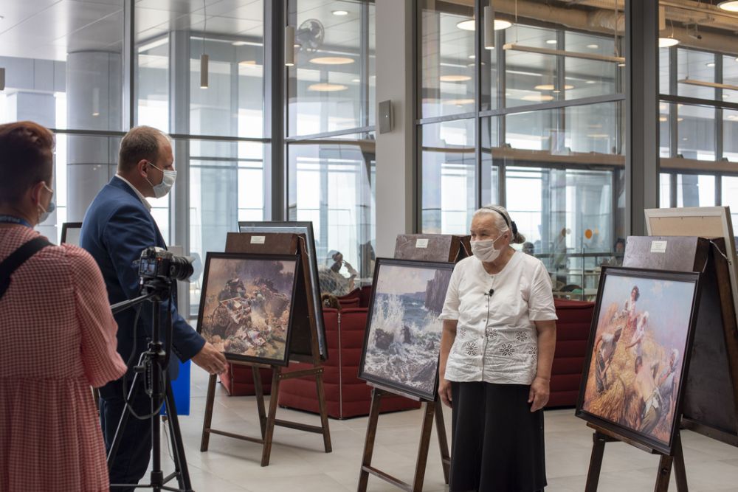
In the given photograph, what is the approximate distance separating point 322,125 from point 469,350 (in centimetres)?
686

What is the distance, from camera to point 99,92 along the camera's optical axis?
9.83 m

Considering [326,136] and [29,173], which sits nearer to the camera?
[29,173]

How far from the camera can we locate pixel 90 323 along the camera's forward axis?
2.02 metres

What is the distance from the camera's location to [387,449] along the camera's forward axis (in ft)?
16.8

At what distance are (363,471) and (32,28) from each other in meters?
7.60

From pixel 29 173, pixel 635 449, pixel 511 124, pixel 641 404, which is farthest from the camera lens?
pixel 511 124

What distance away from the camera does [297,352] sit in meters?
5.13

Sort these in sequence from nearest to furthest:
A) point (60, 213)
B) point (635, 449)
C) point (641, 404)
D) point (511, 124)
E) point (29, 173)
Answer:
point (29, 173) → point (641, 404) → point (635, 449) → point (511, 124) → point (60, 213)

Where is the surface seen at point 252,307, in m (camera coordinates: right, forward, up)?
(-0.73, 5.05, -0.38)

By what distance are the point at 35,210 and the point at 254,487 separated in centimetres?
273

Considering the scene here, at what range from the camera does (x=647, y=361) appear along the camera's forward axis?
3068 mm

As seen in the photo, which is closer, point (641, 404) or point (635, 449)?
point (641, 404)

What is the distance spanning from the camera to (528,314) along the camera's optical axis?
3.37 m

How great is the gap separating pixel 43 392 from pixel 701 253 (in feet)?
7.86

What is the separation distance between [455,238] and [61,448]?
251 cm

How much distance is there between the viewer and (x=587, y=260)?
6598mm

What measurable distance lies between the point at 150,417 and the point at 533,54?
5.21 m

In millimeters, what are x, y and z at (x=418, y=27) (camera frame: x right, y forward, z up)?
(514, 8367, 2252)

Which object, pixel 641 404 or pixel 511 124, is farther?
pixel 511 124

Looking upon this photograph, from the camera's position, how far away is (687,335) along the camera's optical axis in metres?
2.88

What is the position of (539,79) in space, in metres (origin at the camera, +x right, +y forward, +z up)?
(1.48, 7.04, 1.45)

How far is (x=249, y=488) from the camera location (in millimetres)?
4348
